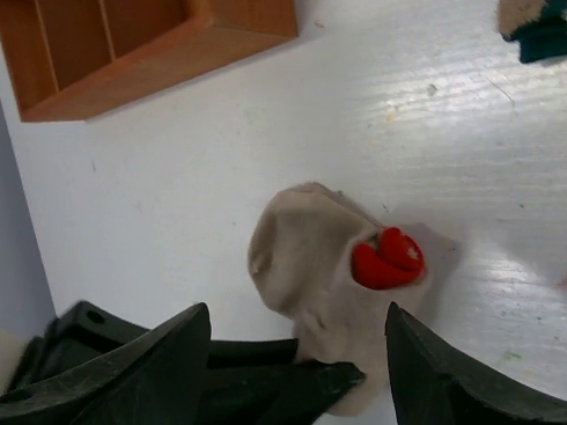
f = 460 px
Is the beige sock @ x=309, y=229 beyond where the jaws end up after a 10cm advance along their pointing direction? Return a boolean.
False
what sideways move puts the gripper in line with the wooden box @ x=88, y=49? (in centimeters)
14.8cm to the left
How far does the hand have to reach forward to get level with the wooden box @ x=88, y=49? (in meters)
0.222m
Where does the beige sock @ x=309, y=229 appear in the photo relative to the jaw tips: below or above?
Above
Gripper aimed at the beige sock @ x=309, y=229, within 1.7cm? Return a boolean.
False
